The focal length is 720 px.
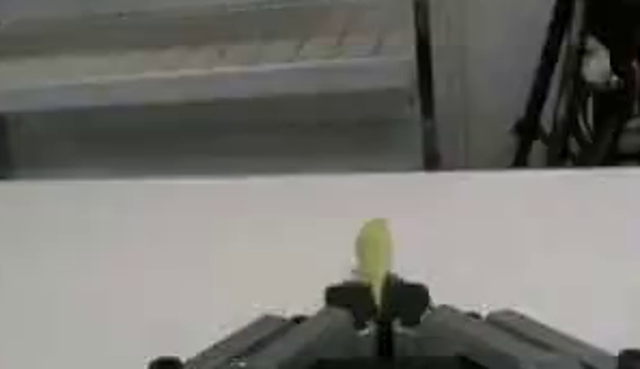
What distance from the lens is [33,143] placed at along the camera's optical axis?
1.46 meters

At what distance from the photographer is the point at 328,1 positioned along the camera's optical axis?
1.23m

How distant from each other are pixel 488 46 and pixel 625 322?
111.4 centimetres

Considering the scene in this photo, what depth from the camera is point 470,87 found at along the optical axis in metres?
1.38

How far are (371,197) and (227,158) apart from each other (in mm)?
972

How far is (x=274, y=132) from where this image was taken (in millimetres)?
1341

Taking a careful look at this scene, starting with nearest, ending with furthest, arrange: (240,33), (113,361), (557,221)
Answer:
(113,361)
(557,221)
(240,33)

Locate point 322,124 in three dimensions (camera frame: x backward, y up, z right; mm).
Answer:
(-1313, 112, 6)

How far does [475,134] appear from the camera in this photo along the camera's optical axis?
1.39 metres

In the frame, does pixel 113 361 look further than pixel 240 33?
No

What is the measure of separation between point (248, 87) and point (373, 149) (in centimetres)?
42.9

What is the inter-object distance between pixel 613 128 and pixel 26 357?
76.0 centimetres

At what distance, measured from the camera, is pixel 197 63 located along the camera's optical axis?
100.8 cm

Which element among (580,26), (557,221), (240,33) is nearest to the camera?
(557,221)

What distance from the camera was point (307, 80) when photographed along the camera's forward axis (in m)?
0.91

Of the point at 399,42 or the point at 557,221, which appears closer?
the point at 557,221

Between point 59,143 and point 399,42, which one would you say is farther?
point 59,143

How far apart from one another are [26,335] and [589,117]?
77.4cm

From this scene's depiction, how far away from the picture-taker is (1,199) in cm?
50.6

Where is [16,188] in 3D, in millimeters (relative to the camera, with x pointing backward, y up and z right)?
(-518, -2, -215)

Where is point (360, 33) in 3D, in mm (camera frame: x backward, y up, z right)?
(-1046, 223, 62)

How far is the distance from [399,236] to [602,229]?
0.10 m

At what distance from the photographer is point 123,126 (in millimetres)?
1401
